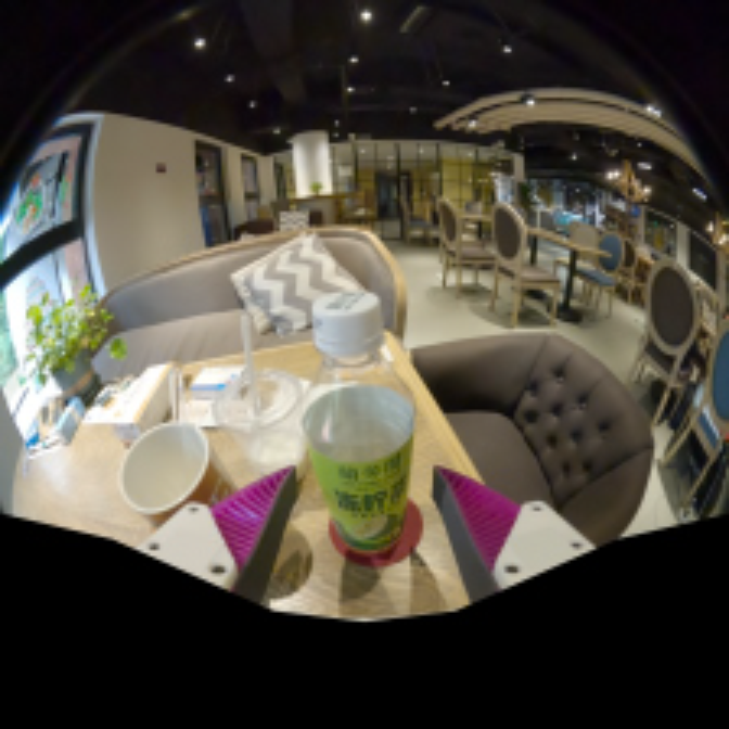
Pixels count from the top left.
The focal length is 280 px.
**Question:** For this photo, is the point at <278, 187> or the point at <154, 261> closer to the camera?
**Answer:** The point at <154, 261>

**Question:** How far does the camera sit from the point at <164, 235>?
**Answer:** 1.96 m

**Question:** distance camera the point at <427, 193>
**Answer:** 5.20 m

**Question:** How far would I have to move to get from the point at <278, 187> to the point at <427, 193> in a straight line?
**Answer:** 3.28 m

